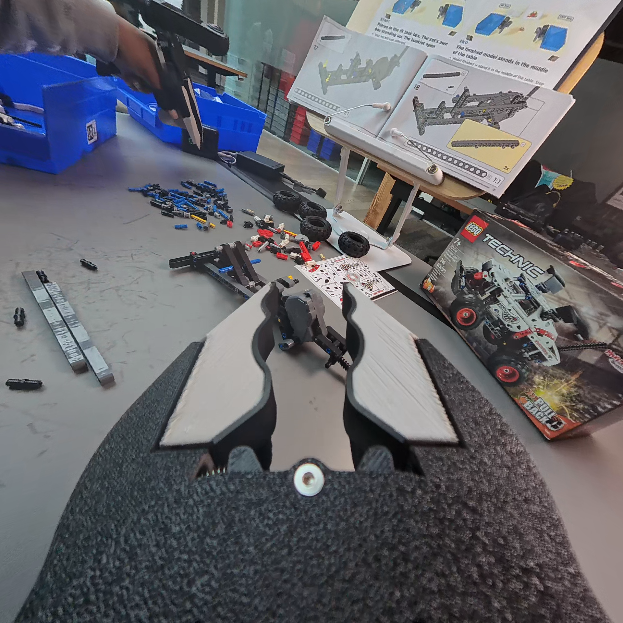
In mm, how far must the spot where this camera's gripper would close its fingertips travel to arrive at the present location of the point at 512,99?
394

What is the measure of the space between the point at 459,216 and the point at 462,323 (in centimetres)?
151.1

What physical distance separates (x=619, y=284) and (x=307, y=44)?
552.4cm

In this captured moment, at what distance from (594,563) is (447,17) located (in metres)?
0.617

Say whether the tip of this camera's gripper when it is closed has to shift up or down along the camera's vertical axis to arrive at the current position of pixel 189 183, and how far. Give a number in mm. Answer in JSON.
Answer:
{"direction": "up", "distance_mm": 215}

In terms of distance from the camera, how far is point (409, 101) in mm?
377

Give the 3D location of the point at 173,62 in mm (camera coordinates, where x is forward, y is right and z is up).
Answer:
(409, -217, 390)

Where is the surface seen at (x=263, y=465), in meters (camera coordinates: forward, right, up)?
(0.177, -0.033, -0.104)

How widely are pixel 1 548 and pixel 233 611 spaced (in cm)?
16.7

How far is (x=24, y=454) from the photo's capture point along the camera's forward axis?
145mm

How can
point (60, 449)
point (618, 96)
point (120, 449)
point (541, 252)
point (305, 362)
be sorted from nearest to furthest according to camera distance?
point (120, 449), point (60, 449), point (305, 362), point (541, 252), point (618, 96)

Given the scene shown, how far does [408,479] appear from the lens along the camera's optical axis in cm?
5.2

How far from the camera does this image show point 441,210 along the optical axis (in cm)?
162.8

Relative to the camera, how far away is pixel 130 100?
595 mm

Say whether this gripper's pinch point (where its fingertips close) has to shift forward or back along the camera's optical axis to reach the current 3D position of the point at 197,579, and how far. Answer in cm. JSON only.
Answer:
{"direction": "back", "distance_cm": 11.3}

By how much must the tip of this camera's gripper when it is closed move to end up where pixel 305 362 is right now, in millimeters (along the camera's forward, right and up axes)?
(102, -6, -64)

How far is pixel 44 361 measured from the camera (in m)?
0.182

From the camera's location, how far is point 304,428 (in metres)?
0.206

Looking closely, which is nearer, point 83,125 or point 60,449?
point 60,449

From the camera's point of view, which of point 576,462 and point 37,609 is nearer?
point 37,609

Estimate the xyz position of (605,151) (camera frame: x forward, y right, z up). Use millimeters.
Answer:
(2448, 2758, 1497)

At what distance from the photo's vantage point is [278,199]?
49.8cm

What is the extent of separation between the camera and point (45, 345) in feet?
0.626

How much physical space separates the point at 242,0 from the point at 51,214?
21.281ft

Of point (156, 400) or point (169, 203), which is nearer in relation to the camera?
point (156, 400)

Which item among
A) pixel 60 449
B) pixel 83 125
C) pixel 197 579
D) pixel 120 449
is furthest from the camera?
pixel 83 125

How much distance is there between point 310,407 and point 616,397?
26.7 centimetres
